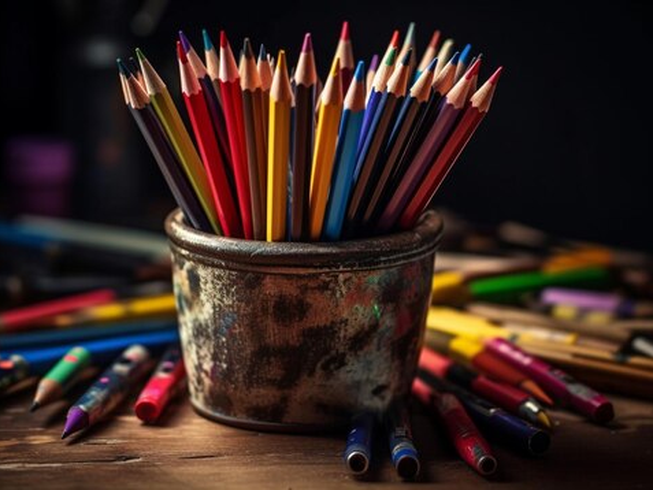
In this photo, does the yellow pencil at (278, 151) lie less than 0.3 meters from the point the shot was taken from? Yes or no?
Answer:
No
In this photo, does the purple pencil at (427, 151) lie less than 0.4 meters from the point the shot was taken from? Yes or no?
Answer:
No
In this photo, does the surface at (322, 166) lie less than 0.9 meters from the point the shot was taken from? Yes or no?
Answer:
Yes
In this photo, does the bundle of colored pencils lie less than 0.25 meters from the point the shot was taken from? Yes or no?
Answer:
No
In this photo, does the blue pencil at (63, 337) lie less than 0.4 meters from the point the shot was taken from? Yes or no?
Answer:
No
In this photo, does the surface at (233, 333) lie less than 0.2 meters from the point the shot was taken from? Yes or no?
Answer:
No
